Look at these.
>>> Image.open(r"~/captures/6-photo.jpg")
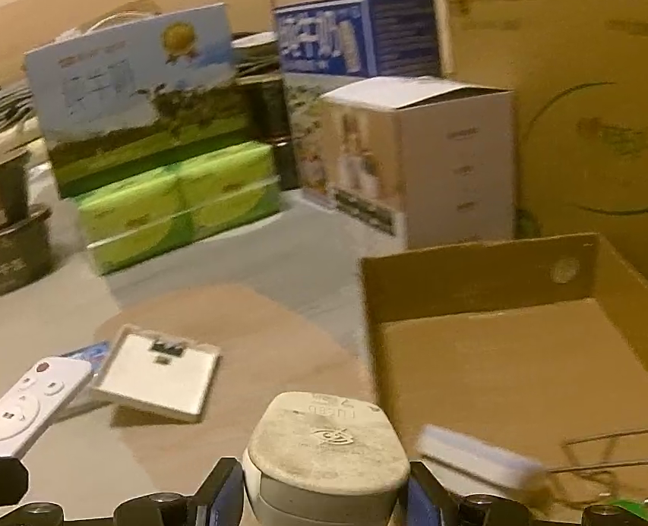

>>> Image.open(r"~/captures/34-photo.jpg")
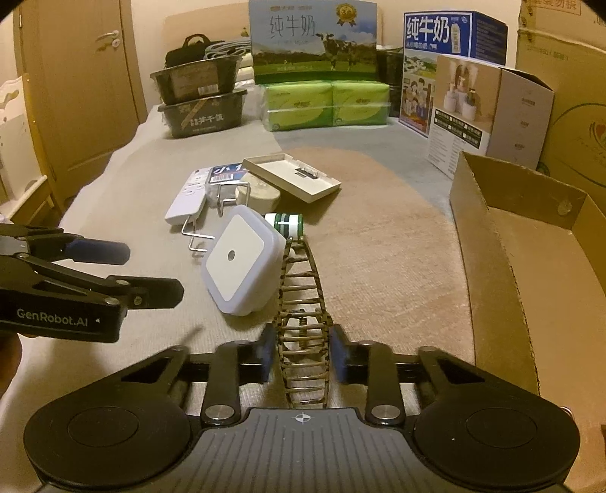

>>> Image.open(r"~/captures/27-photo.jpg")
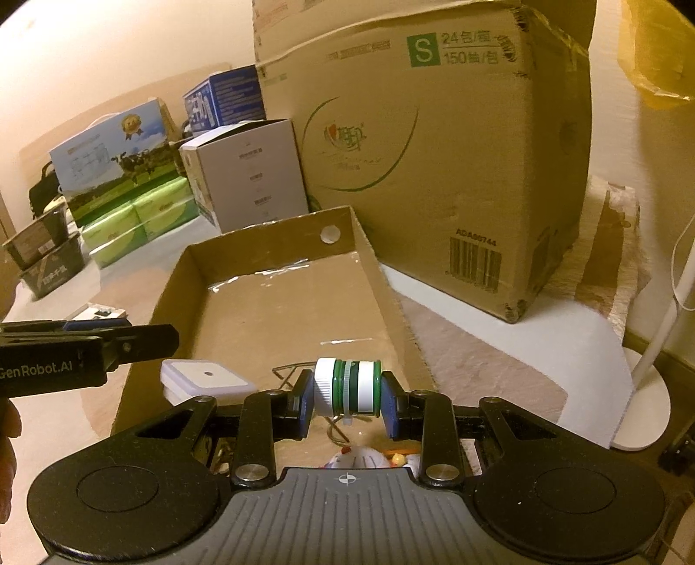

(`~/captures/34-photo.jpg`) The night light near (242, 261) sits 0.183 m from the camera.
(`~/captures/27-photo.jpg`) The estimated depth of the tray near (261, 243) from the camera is 0.388 m.
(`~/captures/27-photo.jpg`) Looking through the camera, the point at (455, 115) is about 0.212 m away.
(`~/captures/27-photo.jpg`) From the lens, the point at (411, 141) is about 0.259 m away.
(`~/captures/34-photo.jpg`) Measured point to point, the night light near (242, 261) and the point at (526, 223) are 0.338 m apart.
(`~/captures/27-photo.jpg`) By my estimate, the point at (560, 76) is 0.182 m from the camera.
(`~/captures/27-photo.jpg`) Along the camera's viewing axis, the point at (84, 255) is 0.623 m out.
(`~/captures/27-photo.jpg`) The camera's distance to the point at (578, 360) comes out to 0.231 m.
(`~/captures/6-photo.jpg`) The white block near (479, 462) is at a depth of 0.259 m.
